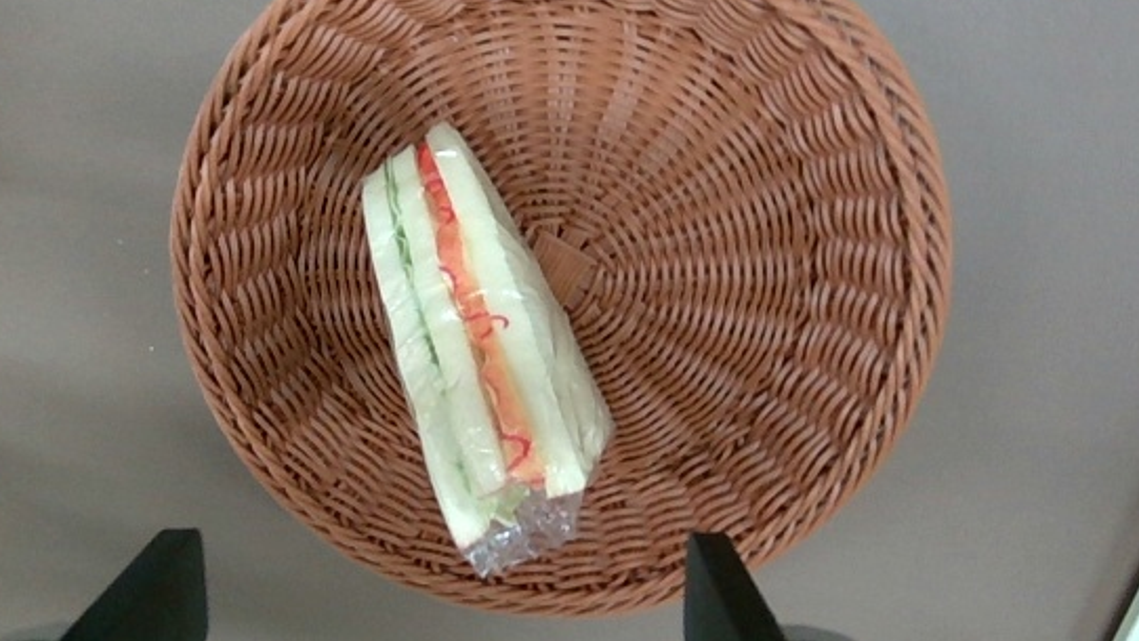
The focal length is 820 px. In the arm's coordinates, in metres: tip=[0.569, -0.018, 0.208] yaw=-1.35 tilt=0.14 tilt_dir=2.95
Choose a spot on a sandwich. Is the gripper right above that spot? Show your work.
Sandwich: at (480, 335)
Spot straight below the gripper: (492, 340)
Gap right in the picture ≈ -0.004 m
Gap up in the picture ≈ 0.001 m
Picture right, in the arm's axes = (cos(yaw), sin(yaw)) = (cos(-1.35), sin(-1.35)) = (0.219, -0.976)
Picture up, in the arm's axes = (-sin(yaw), cos(yaw)) = (0.976, 0.219)
Move = gap right × picture right + gap up × picture up = -0.004 × (0.219, -0.976) + 0.001 × (0.976, 0.219) = (0.000, 0.004) m
Target = tip + move = (0.569, -0.018) + (0.000, 0.004) = (0.569, -0.014) m
Length of the move = √(0.000² + 0.004²) = 0.004 m
Lined up (within 0.02 m)? 0.004 < 0.02, so yes
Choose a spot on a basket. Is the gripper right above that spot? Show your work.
Basket: at (761, 188)
Spot straight below the gripper: (492, 340)
Gap right in the picture ≈ 0.105 m
Gap up in the picture ≈ 0.037 m
Picture right, in the arm's axes = (cos(yaw), sin(yaw)) = (cos(-1.35), sin(-1.35)) = (0.219, -0.976)
Picture up, in the arm's axes = (-sin(yaw), cos(yaw)) = (0.976, 0.219)
Move = gap right × picture right + gap up × picture up = 0.105 × (0.219, -0.976) + 0.037 × (0.976, 0.219) = (0.059, -0.094) m
Target = tip + move = (0.569, -0.018) + (0.059, -0.094) = (0.628, -0.112) m
Length of the move = √(0.059² + (-0.094)²) = 0.111 m
Lined up (within 0.02 m)? 0.111 ≥ 0.02, so no
